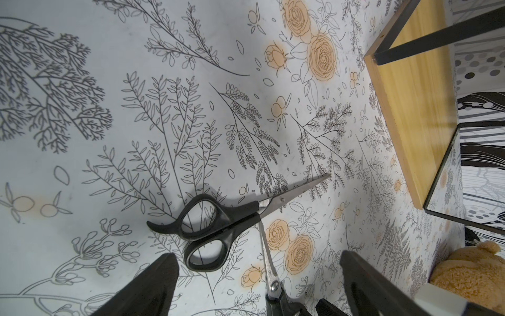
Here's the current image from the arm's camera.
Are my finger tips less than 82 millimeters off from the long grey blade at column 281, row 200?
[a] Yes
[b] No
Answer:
[a] Yes
